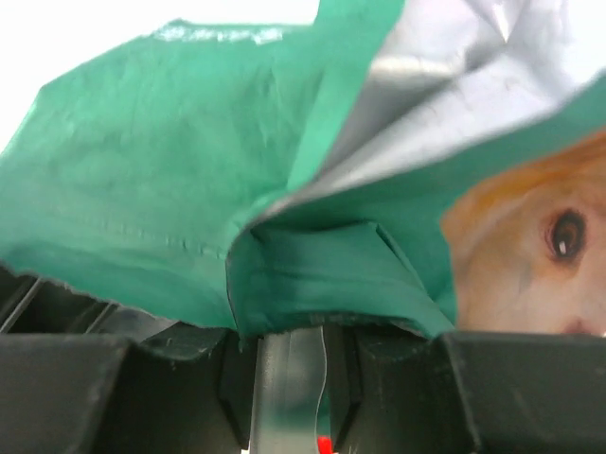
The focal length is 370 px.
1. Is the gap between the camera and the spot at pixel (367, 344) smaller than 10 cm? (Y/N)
Y
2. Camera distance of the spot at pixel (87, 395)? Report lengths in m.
about 0.030 m
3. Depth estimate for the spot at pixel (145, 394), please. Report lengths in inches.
about 1.5 in
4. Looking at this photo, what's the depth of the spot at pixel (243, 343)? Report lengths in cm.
about 8.2 cm
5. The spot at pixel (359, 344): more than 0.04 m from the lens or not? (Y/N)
Y
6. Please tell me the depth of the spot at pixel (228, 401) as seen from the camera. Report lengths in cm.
about 6.5 cm
